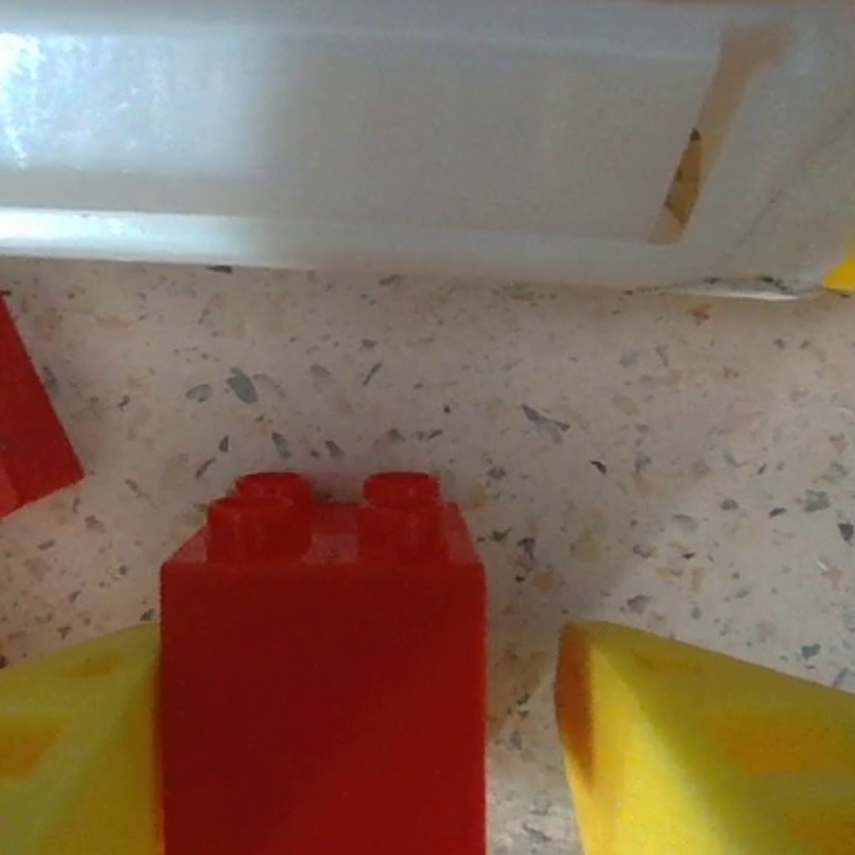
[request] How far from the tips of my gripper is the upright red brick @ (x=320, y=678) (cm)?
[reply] 1.8 cm
